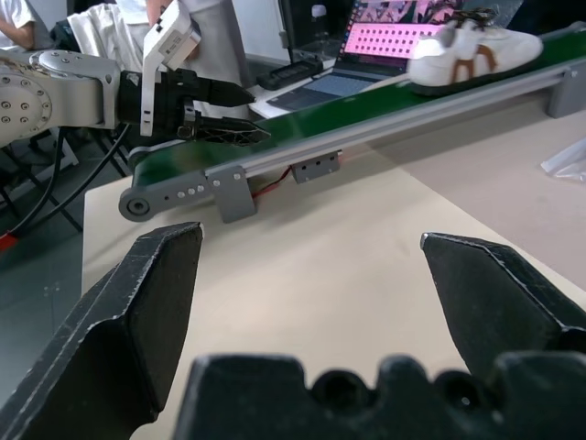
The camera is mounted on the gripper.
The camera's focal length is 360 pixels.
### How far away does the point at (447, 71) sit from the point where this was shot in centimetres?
40.8

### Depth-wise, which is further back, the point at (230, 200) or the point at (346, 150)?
point at (346, 150)

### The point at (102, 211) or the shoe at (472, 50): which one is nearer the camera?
shoe at (472, 50)

